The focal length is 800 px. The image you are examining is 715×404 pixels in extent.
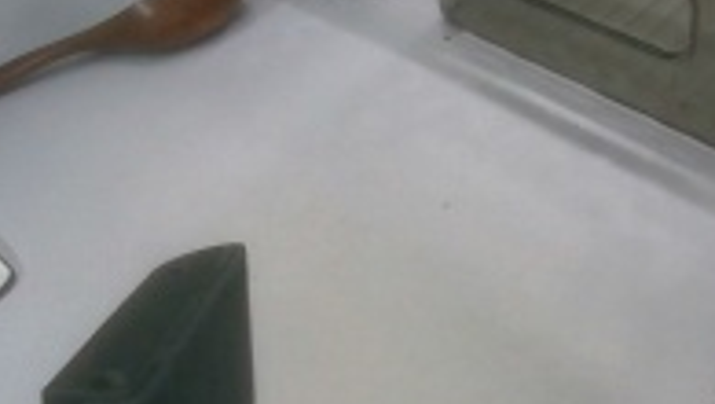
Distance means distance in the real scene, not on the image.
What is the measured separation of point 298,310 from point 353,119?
0.279 feet

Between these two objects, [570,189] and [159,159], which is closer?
[570,189]

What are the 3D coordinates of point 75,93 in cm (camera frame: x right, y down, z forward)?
(-12.1, -4.6, 35.5)

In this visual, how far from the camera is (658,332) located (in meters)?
0.219

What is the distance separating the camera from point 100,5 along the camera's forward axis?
396mm

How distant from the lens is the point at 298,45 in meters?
0.342

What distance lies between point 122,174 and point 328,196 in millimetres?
87

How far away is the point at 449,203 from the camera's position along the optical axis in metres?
0.268

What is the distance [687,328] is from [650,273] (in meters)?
0.021

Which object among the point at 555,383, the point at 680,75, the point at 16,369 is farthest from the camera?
the point at 16,369

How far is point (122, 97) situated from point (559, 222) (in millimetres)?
195

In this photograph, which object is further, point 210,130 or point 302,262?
point 210,130

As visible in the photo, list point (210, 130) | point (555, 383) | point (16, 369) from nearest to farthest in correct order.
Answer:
point (555, 383), point (16, 369), point (210, 130)

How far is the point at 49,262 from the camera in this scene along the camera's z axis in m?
0.294

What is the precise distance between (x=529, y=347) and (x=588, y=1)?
15.3 centimetres

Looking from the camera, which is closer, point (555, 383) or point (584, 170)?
point (555, 383)

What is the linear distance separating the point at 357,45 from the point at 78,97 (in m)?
0.123

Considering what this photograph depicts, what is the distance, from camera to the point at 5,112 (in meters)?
0.359

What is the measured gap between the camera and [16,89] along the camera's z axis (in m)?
0.366

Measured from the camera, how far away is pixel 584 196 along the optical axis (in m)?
0.257

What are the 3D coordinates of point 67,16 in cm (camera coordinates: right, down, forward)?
(-13.7, -8.8, 39.6)

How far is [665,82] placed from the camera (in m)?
0.250

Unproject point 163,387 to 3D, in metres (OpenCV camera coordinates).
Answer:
(-0.017, 0.016, 0.070)
